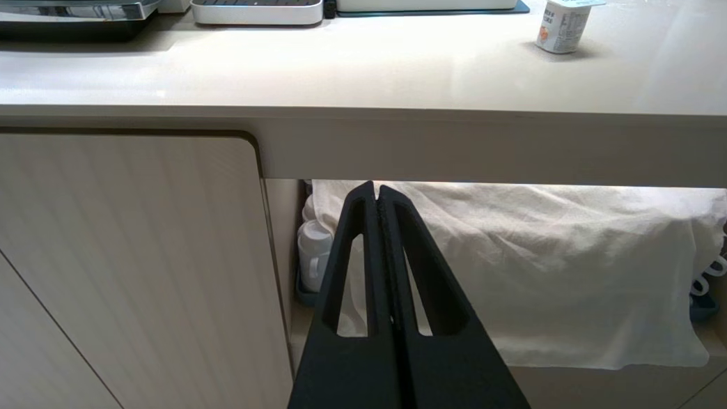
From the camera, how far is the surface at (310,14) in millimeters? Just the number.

647

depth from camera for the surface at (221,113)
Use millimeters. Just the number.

490

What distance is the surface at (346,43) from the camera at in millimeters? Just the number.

616

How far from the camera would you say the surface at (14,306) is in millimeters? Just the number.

740

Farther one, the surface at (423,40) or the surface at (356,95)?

surface at (423,40)

